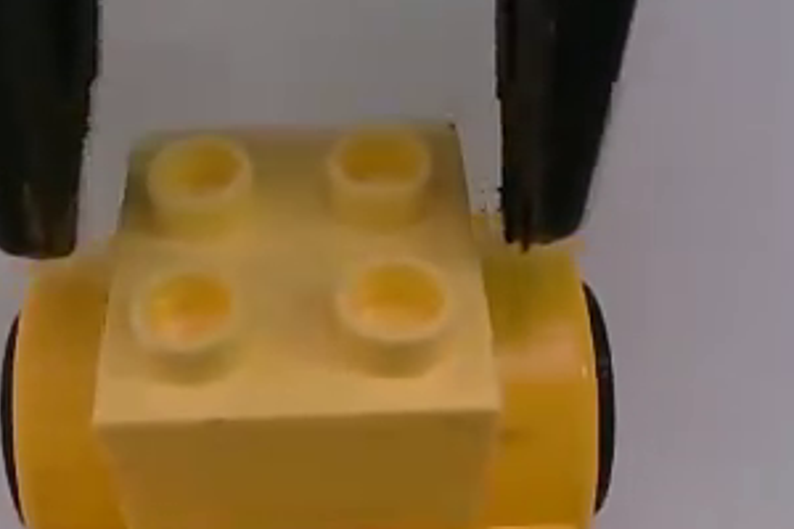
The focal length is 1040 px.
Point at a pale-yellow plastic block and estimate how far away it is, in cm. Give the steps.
Position in the image: (292, 366)
Edges: (101, 341), (487, 328)
Span in the image = √((487 - 101)² + (341 - 328)²) = 386 px
Physical span ≈ 3.2 cm
Distance from the camera = focal length × physical span / span in the image = 1040 × 3.2 / 386 = 8.6 cm
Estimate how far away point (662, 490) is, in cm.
12.1
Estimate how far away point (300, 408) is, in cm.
8.1
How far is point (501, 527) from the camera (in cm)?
10.1
